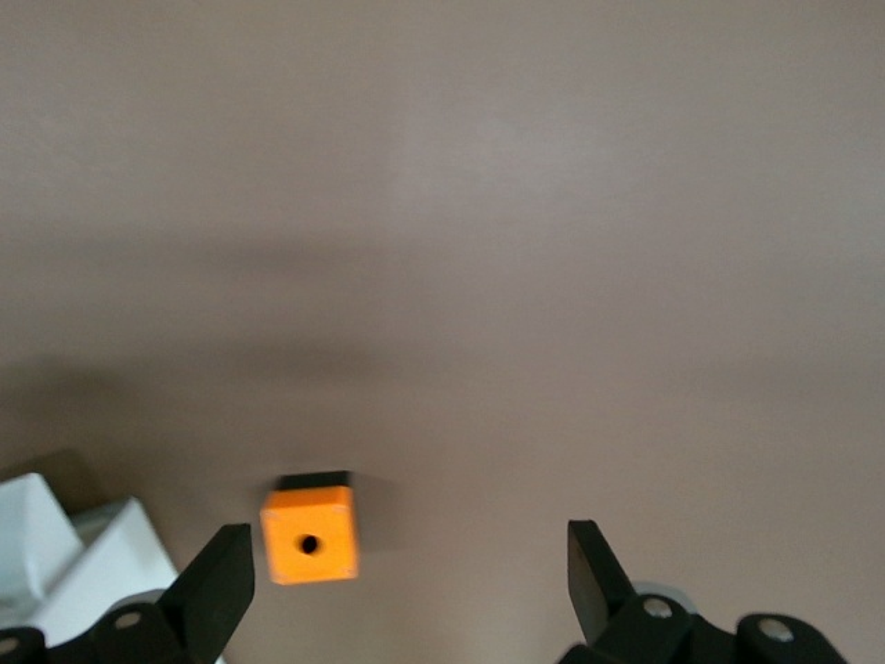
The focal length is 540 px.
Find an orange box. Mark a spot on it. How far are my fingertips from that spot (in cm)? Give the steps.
Where the fingertips would meet: at (410, 529), depth ≈ 16.4 cm
Orange box: at (309, 518), depth ≈ 47.9 cm
Ahead = object depth − fingertip depth = 47.9 − 16.4 = 31.5 cm
Right of the fingertips ≈ -11.2 cm
Down from the fingertips ≈ 10.5 cm
Distance = √(ahead² + right² + down²) = √(31.5² + (-11.2)² + 10.5²) = 35.0 cm
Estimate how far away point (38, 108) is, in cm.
43.9
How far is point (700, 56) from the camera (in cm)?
46.5
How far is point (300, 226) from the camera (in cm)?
47.7
